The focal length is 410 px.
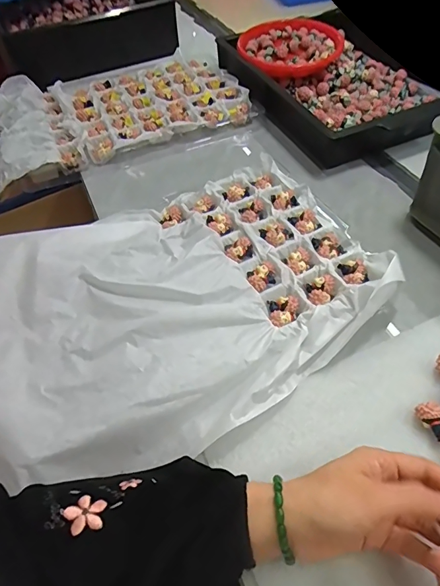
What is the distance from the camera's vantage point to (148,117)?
66.8 centimetres

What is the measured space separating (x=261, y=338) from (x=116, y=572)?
214 mm

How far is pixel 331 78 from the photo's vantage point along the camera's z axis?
705 millimetres

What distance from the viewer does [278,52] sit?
0.735m

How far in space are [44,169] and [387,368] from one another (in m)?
0.531

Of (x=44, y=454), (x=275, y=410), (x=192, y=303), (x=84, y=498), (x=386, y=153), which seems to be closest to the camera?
(x=84, y=498)

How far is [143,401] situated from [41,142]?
0.477 metres

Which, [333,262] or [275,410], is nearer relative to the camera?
[275,410]

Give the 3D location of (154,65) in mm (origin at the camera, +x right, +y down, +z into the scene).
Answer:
(-130, -452, 810)

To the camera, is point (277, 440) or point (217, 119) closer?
point (277, 440)

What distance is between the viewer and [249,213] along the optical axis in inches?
19.50

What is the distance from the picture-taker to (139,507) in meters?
0.276

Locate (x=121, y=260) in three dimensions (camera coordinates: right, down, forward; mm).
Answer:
(-112, -37, 466)

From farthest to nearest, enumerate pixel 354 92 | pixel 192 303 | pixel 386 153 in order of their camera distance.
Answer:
1. pixel 354 92
2. pixel 386 153
3. pixel 192 303

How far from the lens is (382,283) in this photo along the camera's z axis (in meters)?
0.382

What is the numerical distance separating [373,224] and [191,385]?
0.323m

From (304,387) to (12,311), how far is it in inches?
11.69

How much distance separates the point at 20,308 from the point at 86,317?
2.57 inches

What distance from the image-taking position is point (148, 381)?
0.366 metres

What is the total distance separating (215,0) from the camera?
3.758ft

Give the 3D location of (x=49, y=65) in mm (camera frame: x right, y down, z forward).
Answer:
(-324, -433, 775)

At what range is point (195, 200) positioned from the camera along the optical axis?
533 millimetres
